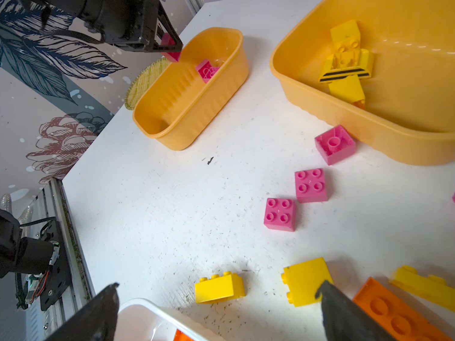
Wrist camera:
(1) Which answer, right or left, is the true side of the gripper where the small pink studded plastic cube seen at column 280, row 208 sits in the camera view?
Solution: right
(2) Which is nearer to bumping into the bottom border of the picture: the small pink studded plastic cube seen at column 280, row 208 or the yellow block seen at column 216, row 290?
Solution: the yellow block
